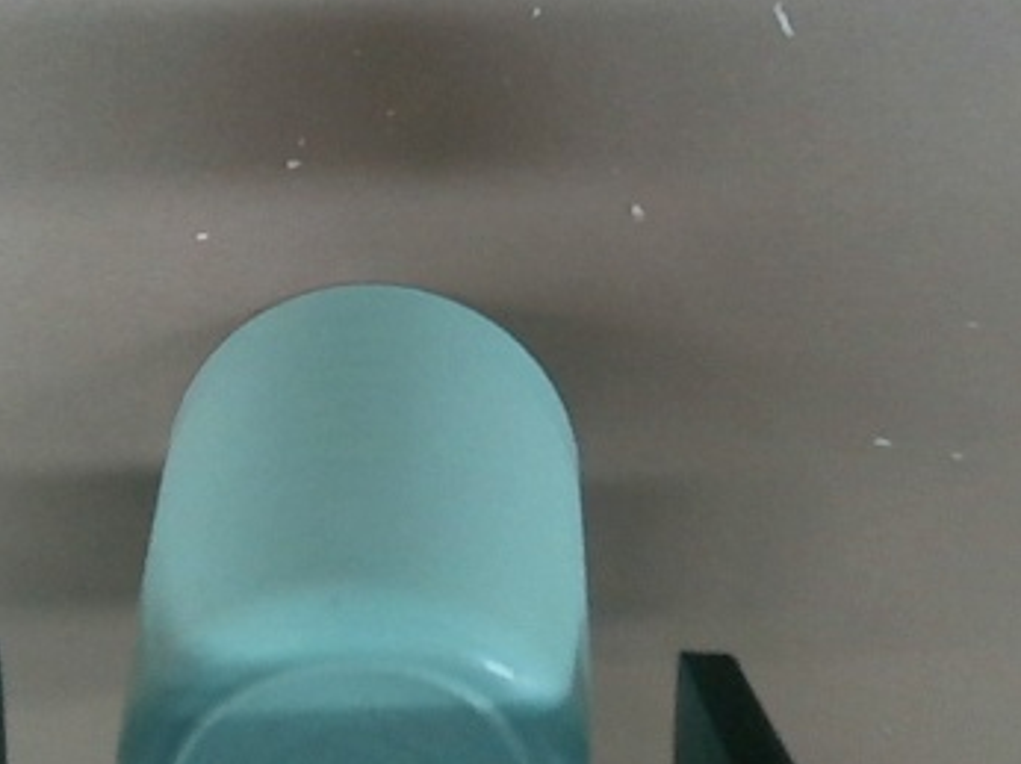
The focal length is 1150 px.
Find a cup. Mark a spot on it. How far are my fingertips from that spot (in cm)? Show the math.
Where the fingertips would meet: pixel (351, 679), depth ≈ 16.4 cm
Cup: pixel (355, 738), depth ≈ 12.4 cm
Forward = object depth - fingertip depth = 12.4 - 16.4 = -4.0 cm
Right of the fingertips ≈ 0.3 cm
Down from the fingertips ≈ -0.8 cm
Straight-line distance = sqrt(forward^2 + right^2 + down^2) = sqrt((-4.0)^2 + 0.3^2 + (-0.8)^2) = 4.1 cm
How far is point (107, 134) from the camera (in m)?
0.19
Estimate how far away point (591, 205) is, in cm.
19.4
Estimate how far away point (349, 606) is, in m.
0.12
